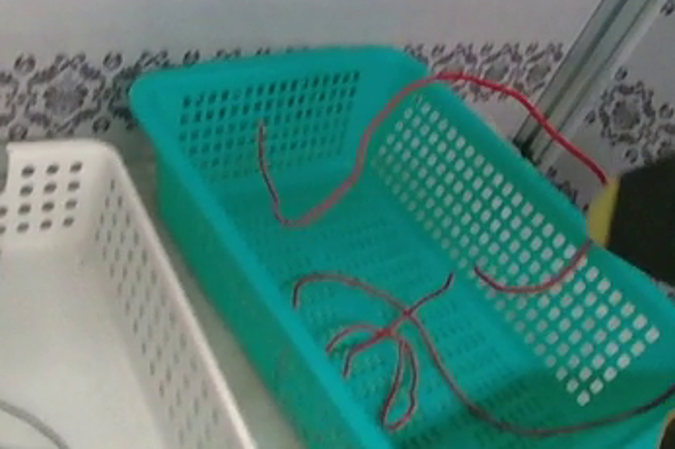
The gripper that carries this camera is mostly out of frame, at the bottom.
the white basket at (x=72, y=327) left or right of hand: Left
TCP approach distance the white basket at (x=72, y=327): 30.6 cm
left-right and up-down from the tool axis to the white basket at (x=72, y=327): 12.1 cm left / 22.3 cm down
